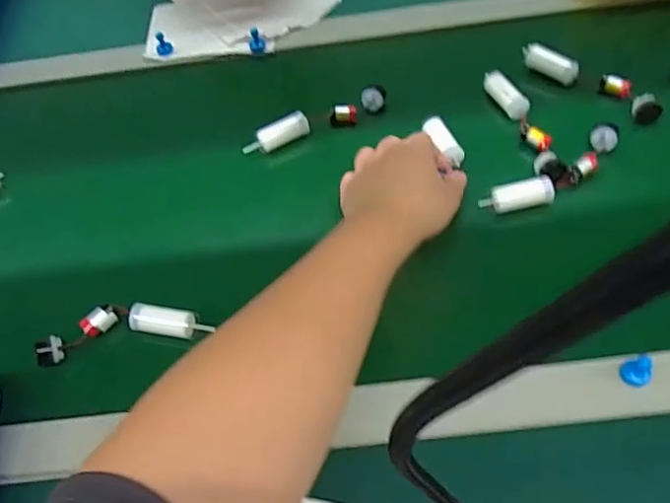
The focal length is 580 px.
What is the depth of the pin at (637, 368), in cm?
38.9
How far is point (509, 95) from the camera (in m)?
0.55
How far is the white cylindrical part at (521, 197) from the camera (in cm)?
48.8
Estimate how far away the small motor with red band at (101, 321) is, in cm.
45.7
